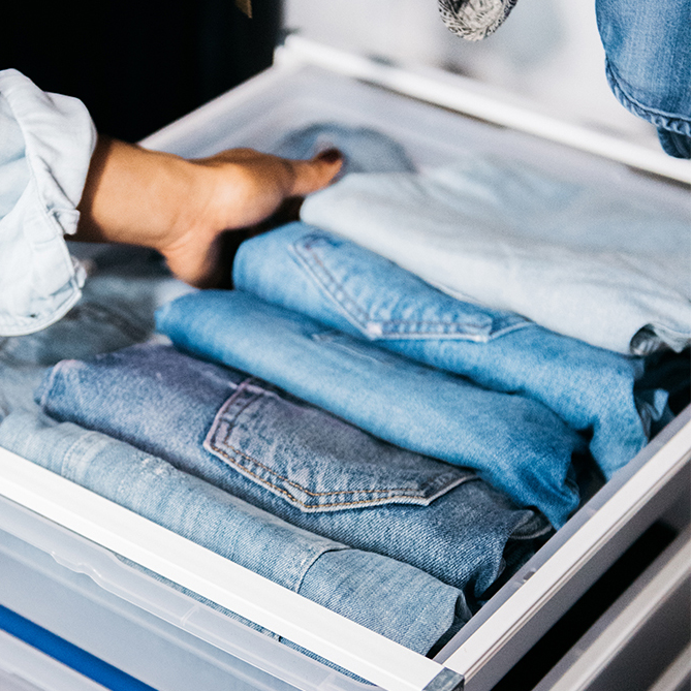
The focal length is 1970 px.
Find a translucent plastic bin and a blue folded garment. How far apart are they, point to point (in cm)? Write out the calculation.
Translucent plastic bin: at (111, 608), depth ≈ 93.7 cm
Blue folded garment: at (452, 336), depth ≈ 102.7 cm
Gap across the image ≈ 22.0 cm
Depth gap = 102.7 − 93.7 = 9.0 cm
Total distance = √(gap across the image² + depth gap²) = √(22.0² + 9.0²) = 23.8 cm
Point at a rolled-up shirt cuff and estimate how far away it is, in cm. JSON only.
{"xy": [37, 213], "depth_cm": 99.0}
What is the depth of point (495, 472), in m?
0.960
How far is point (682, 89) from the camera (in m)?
0.971
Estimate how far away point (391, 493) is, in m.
0.940
